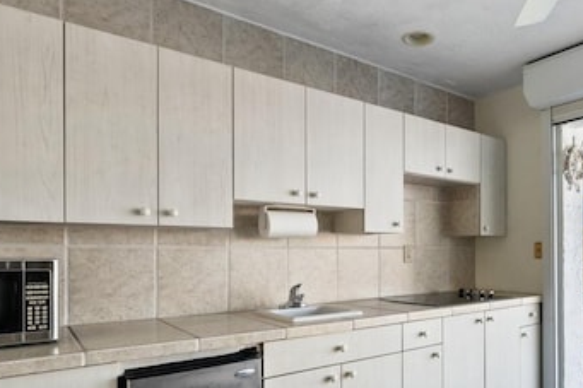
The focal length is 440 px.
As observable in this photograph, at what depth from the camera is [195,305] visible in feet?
8.08

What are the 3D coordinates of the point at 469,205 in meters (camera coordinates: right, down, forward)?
(1.40, 0.09, 3.26)

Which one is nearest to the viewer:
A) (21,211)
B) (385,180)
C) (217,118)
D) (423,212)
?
(21,211)

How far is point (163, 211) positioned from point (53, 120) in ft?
1.68

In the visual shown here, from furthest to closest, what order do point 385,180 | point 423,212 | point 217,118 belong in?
point 423,212
point 385,180
point 217,118

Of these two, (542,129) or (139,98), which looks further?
(542,129)

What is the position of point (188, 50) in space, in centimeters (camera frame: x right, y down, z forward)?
(-50, -74, 263)

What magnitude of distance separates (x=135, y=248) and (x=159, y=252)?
0.11 m

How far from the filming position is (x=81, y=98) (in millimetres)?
2060

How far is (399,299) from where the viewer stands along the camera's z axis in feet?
9.62

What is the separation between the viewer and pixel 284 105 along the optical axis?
2484 mm

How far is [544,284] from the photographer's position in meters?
2.89

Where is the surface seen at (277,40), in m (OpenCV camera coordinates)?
(-0.04, -0.91, 2.90)

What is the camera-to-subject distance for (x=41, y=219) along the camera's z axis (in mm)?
1944

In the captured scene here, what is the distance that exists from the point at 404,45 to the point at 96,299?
90.7 inches

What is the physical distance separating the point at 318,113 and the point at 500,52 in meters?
1.37

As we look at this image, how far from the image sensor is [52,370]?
159 cm

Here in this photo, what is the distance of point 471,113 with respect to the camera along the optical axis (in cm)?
372

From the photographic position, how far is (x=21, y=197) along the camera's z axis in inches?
75.8

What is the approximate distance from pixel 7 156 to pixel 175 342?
917 millimetres

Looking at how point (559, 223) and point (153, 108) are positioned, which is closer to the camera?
point (153, 108)

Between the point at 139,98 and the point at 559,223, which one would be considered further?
the point at 559,223

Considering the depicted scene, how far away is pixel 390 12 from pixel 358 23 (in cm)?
22
